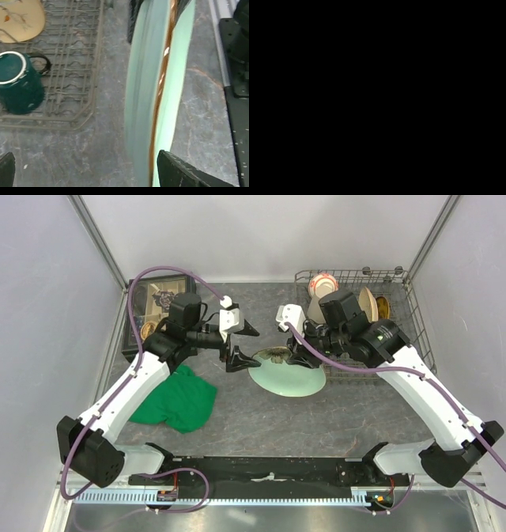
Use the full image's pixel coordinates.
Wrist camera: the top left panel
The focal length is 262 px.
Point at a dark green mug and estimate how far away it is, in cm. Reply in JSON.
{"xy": [14, 85], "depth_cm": 42.6}
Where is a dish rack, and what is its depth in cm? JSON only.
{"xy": [72, 45], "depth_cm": 57.0}
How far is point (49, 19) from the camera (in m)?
0.613
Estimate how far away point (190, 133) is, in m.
0.456
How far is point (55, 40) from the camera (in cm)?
58.2
